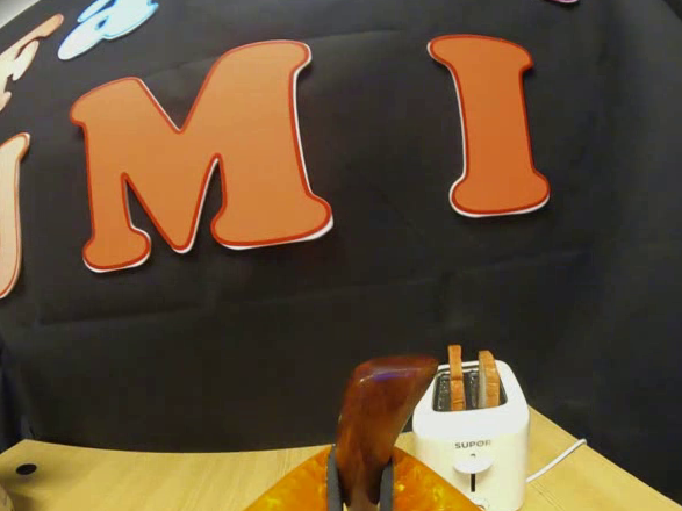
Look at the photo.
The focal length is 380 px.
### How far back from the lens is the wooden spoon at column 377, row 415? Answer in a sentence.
From the viewpoint of this photo, the wooden spoon at column 377, row 415 is 9.9 cm away.

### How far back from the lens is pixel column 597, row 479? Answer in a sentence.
From the viewpoint of this photo, pixel column 597, row 479 is 29.4 cm away.

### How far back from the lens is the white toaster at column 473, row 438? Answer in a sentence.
From the viewpoint of this photo, the white toaster at column 473, row 438 is 28.8 cm away.

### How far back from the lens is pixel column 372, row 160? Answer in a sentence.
From the viewpoint of this photo, pixel column 372, row 160 is 44.9 cm away.

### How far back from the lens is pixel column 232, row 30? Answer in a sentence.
From the viewpoint of this photo, pixel column 232, row 30 is 41.9 cm away.

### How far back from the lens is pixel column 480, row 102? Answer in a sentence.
From the viewpoint of this photo, pixel column 480, row 102 is 44.6 cm away.

